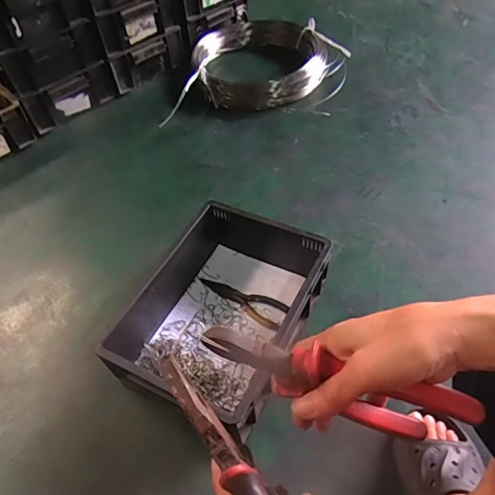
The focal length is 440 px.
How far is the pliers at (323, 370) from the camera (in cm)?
29.9
